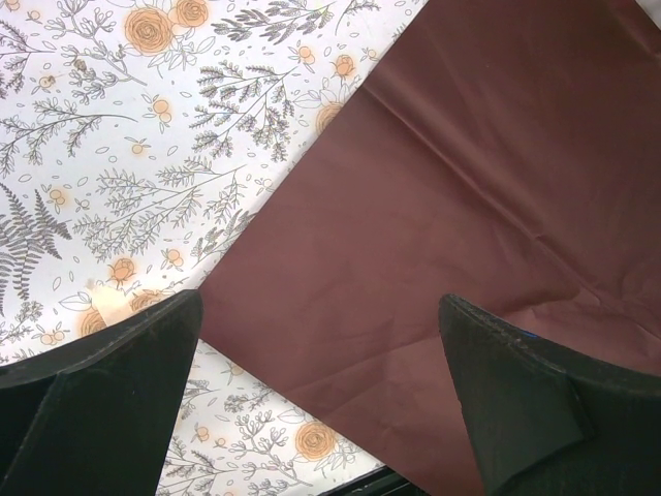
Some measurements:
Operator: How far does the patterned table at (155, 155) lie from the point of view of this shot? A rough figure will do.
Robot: approx. 354 millimeters
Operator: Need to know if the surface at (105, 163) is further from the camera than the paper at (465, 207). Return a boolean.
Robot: false
